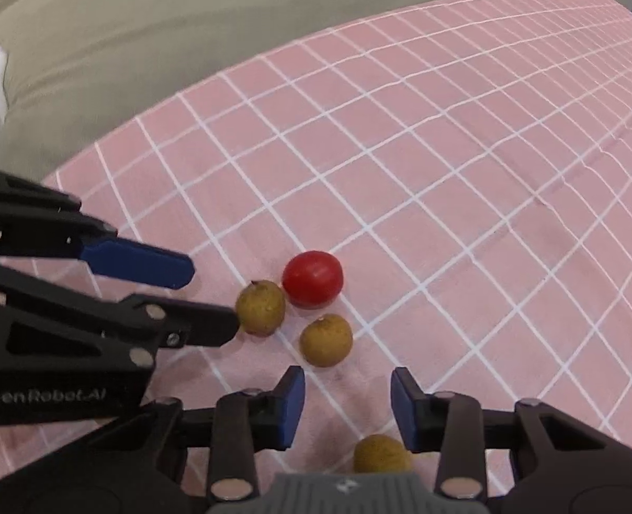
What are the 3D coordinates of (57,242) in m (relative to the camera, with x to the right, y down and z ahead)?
(-0.106, -0.008, 0.136)

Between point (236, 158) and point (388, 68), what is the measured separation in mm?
154

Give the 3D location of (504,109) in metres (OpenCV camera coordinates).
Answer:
(0.153, -0.125, 0.283)

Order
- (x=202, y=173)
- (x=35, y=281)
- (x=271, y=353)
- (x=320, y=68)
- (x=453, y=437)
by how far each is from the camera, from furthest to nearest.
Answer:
(x=320, y=68) > (x=202, y=173) > (x=271, y=353) > (x=35, y=281) > (x=453, y=437)

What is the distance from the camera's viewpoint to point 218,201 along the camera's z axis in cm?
23.8

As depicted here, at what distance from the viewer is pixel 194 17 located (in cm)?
34.3

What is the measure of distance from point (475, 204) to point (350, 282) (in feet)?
0.327

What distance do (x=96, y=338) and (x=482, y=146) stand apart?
0.878ft

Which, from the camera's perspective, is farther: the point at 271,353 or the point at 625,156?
the point at 625,156

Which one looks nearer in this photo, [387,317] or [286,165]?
[387,317]

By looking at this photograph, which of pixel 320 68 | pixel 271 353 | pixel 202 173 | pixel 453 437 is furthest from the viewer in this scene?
pixel 320 68

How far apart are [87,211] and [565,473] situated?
0.933ft

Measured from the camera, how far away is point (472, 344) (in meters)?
0.197

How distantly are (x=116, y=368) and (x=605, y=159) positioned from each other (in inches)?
14.42

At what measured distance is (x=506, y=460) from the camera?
6.30 inches

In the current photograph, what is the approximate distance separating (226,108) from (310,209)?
114mm

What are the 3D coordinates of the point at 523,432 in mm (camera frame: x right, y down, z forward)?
(44, 37, 69)

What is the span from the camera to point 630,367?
0.610 ft

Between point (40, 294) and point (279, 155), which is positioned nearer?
point (40, 294)

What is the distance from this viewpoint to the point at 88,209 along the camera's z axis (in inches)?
9.38

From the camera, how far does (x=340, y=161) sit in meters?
0.252

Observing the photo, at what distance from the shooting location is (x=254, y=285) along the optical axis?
0.192 metres

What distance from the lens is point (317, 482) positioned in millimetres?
54
